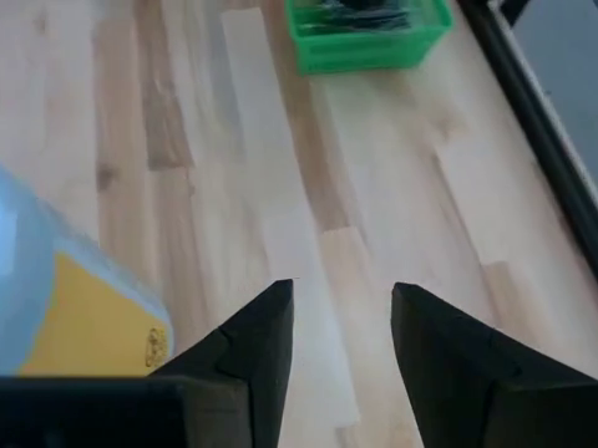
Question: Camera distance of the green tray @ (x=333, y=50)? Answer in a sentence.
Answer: Measured from the camera, the green tray is 37.6 cm away.

